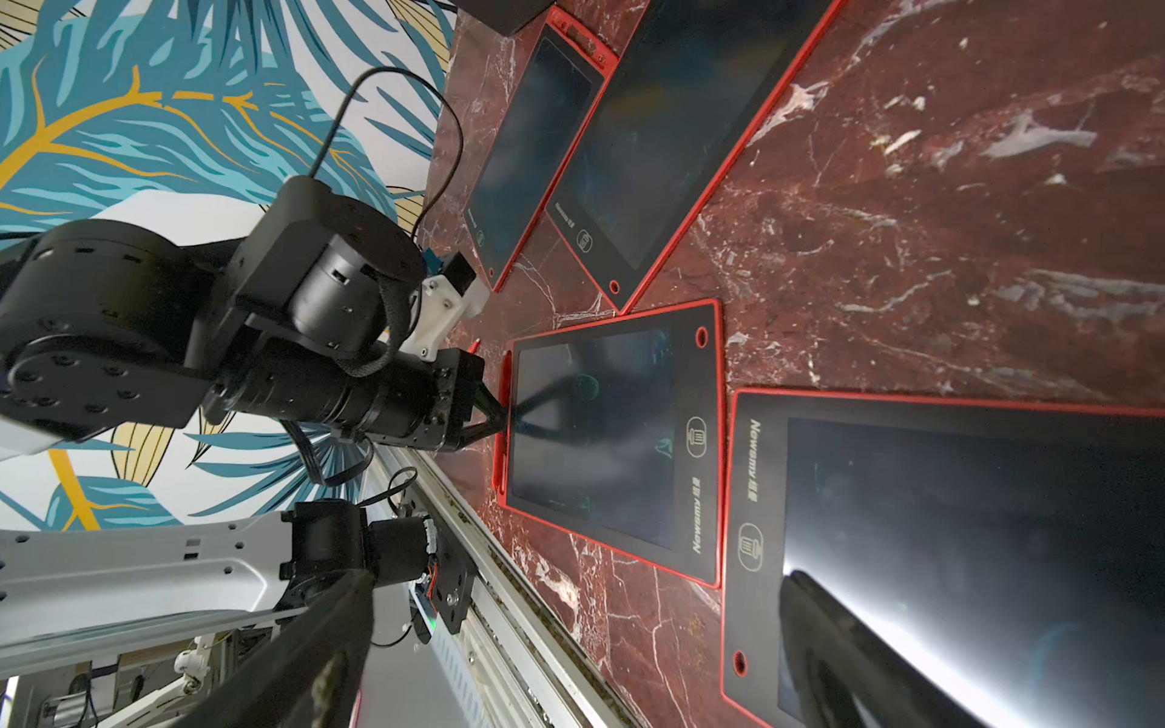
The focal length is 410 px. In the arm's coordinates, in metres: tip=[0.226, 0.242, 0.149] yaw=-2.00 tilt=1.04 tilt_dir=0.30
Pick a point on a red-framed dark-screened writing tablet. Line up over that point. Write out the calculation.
Red-framed dark-screened writing tablet: at (608, 453)
Spot straight below the gripper: (804, 532)
Error right in the picture ≈ -0.120 m
Error up in the picture ≈ 0.034 m
Picture right, in the arm's axes = (cos(yaw), sin(yaw)) = (cos(-2.00), sin(-2.00)) = (-0.416, -0.909)
Picture up, in the arm's axes = (-sin(yaw), cos(yaw)) = (0.909, -0.416)
Move = error right × picture right + error up × picture up = -0.120 × (-0.416, -0.909) + 0.034 × (0.909, -0.416) = (0.081, 0.095) m
Goal = tip + move = (0.226, 0.242) + (0.081, 0.095) = (0.307, 0.337) m
Distance to move = √(0.081² + 0.095²) = 0.125 m
Lined up already (within 0.02 m)? 0.125 ≥ 0.02, so no
